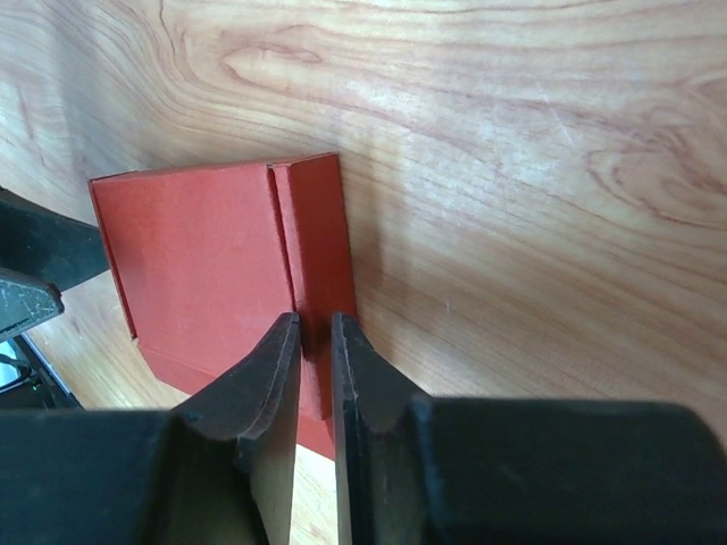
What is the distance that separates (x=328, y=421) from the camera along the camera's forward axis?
159mm

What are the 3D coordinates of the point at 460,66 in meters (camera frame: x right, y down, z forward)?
(0.023, -0.049, 0.117)

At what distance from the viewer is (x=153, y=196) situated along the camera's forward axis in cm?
17.3

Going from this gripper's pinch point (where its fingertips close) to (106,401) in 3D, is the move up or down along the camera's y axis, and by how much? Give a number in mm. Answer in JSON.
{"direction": "down", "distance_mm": 93}

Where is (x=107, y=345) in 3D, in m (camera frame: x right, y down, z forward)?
(-0.192, 0.055, 0.348)

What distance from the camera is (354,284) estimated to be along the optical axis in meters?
0.162

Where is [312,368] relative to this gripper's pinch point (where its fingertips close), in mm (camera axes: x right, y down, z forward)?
(5, 12, 1)

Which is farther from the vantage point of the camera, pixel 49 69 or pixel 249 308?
pixel 49 69

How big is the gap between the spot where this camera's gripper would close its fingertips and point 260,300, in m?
0.016

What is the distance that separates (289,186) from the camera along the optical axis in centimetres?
13.2

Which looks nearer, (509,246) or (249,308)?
(509,246)

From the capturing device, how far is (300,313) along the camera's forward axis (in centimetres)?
14.6

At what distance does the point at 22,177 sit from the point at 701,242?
1.433 feet

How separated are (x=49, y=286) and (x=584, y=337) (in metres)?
0.184

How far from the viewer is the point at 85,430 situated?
0.105 ft

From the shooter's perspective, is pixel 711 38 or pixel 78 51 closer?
pixel 711 38

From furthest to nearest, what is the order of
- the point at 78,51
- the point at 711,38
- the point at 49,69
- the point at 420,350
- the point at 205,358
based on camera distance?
the point at 49,69, the point at 78,51, the point at 205,358, the point at 420,350, the point at 711,38

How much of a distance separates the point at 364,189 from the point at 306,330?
46 millimetres

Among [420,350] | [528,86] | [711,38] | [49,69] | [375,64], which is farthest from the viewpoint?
[49,69]

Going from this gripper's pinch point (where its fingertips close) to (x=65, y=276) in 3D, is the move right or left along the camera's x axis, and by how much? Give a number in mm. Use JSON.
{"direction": "left", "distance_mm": 136}

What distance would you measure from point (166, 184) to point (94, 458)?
15.0cm

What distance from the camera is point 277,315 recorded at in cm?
15.2

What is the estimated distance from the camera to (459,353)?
144 millimetres

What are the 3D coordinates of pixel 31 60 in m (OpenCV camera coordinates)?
(-0.207, -0.132, 0.282)

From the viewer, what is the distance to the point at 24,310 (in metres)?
0.178
